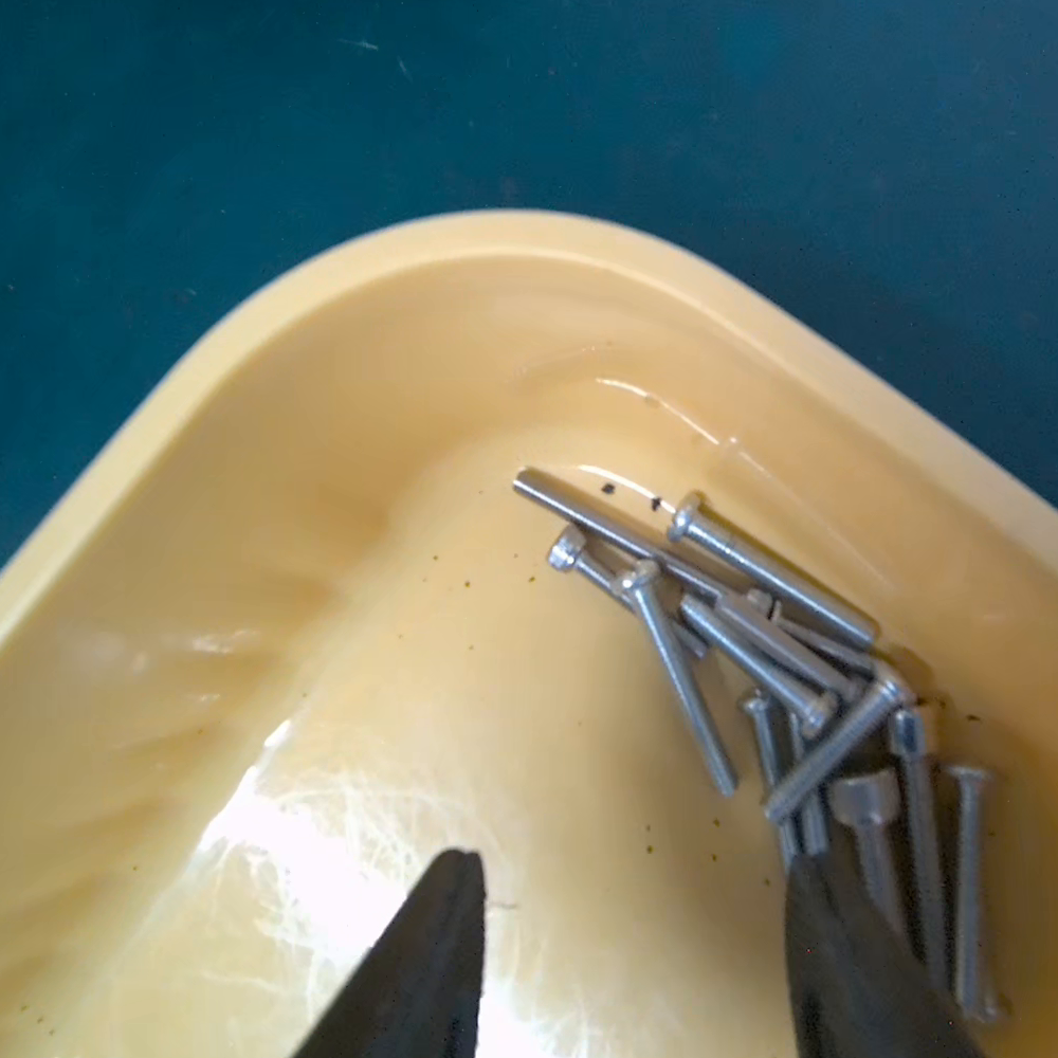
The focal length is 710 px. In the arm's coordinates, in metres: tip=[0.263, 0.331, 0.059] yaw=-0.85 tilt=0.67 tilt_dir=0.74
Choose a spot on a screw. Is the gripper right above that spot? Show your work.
Screw: pixel (637, 583)
Going straight down, the gripper lands at: (620, 822)
Error right in the picture: about 0.004 m
Error up in the picture: about 0.043 m
Picture right, in the arm's axes = (cos(yaw), sin(yaw)) = (cos(-0.85), sin(-0.85)) = (0.660, -0.751)
Picture up, in the arm's axes = (-sin(yaw), cos(yaw)) = (0.751, 0.660)
Move = error right * picture right + error up * picture up = 0.004 * (0.660, -0.751) + 0.043 * (0.751, 0.660) = (0.035, 0.025) m
Target = tip + move = (0.263, 0.331) + (0.035, 0.025) = (0.298, 0.356) m
Length of the move = sqrt(0.035^2 + 0.025^2) = 0.043 m
Lined up (within 0.02 m)? 0.043 >= 0.02, so no
